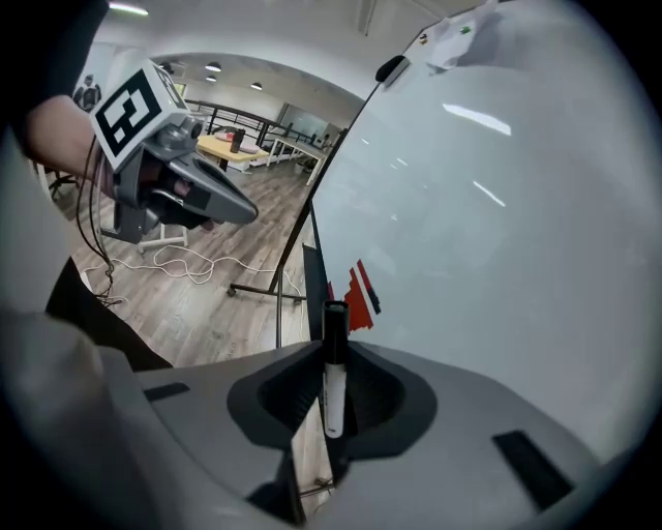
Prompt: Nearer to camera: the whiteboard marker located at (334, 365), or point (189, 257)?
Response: The whiteboard marker located at (334, 365)

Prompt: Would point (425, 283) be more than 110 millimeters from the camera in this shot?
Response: Yes

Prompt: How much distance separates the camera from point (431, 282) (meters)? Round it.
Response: 0.14 meters

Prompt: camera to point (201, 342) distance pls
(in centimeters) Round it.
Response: 67 centimeters

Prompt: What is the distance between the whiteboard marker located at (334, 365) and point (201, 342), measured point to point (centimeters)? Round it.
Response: 101 centimeters

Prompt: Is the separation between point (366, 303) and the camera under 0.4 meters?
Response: Yes

